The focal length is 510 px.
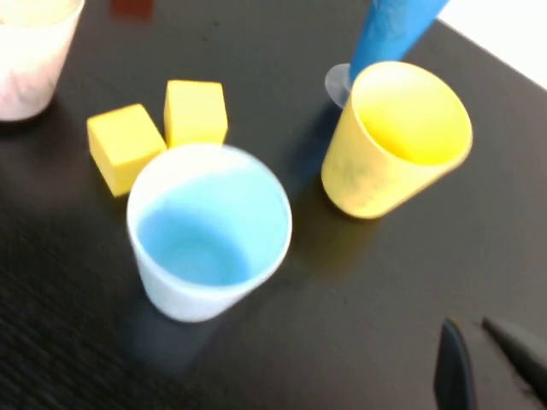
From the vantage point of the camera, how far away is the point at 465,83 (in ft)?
1.57

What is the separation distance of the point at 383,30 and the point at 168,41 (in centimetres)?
16.2

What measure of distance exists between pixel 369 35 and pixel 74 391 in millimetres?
301

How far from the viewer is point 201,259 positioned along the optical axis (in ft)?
1.06

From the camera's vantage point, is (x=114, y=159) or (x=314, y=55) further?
(x=314, y=55)

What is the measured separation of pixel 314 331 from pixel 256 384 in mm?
49

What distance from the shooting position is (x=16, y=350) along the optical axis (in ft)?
0.91

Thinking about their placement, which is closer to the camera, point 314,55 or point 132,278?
point 132,278

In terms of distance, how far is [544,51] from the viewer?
51.8 cm

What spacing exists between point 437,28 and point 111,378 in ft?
1.40

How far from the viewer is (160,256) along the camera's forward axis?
318mm

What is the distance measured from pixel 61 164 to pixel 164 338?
0.424ft

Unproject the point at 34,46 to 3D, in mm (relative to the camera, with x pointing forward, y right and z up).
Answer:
(287, -128, 91)

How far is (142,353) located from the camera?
0.961 ft

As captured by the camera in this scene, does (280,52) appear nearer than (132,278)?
No

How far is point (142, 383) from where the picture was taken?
0.29 meters

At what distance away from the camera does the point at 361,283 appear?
0.35 meters

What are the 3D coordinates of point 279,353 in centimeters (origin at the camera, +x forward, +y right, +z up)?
(31.5, 0.8, -8.7)

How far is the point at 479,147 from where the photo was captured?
17.56 inches

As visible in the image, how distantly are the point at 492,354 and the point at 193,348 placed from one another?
232mm

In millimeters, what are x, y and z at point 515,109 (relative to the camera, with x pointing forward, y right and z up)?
(479, 229, 93)
